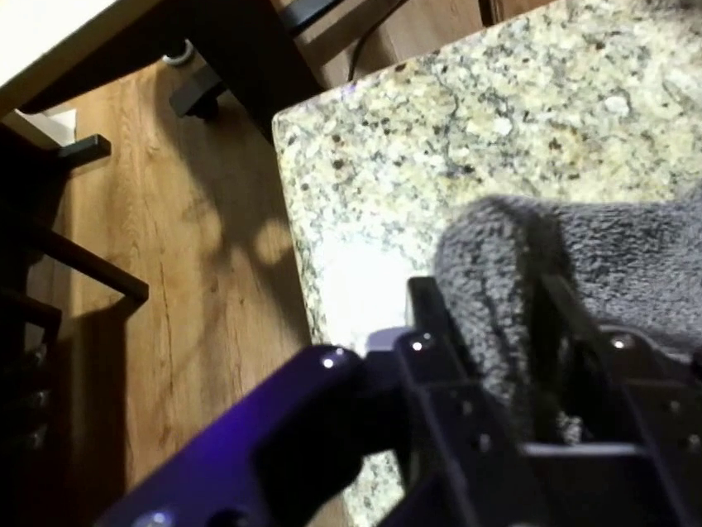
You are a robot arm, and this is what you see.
camera to the wooden floor at (179, 358) distance pls
Around 131.3 cm

Find the depth of the white desk at (39, 19).
Around 47.8 cm

Estimate depth: the point at (290, 294).
Around 127.7 cm

Report the point-to-point distance between the wooden floor at (179, 358) and the point at (290, 294).
Around 27.8 cm

In this picture, how far from the camera is the counter at (509, 118)?
Around 30.5 cm

Say the depth of the point at (245, 494).
Around 8.7 cm

How far away does the point at (484, 452) sit from the point where this was shot?
Around 8.7 cm

